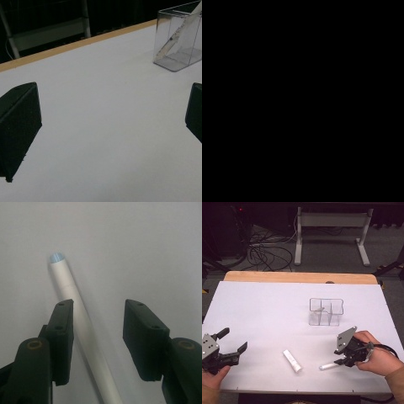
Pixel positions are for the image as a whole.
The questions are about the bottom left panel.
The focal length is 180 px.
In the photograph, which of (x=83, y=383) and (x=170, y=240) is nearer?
(x=83, y=383)

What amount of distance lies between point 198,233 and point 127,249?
0.221 feet

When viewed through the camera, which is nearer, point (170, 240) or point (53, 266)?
point (53, 266)

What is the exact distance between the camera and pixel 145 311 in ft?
0.29

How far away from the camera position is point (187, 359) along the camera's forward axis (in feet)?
0.21

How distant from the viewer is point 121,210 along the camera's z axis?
16.7 centimetres

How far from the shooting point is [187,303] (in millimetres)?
163

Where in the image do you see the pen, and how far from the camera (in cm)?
(69,285), 14.6 cm

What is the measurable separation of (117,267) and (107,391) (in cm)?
9.8

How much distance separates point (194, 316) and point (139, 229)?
8.9 centimetres

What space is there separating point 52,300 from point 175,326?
4.06 inches

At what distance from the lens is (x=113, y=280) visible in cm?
15.6

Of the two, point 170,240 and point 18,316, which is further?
point 170,240

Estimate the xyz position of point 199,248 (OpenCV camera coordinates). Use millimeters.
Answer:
(86, -48, 173)

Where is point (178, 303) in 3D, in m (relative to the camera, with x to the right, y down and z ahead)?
(0.065, 0.000, 0.162)

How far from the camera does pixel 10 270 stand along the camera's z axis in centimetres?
14.3

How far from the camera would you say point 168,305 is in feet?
0.53

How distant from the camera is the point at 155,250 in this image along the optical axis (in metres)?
0.17
